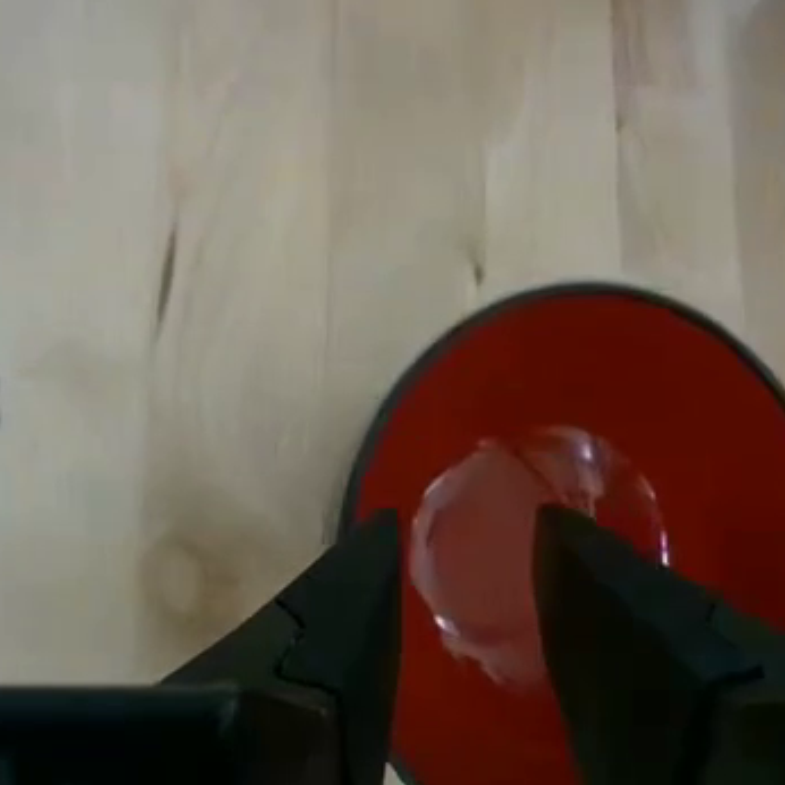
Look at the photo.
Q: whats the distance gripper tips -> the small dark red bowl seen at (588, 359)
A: 7.9 centimeters.
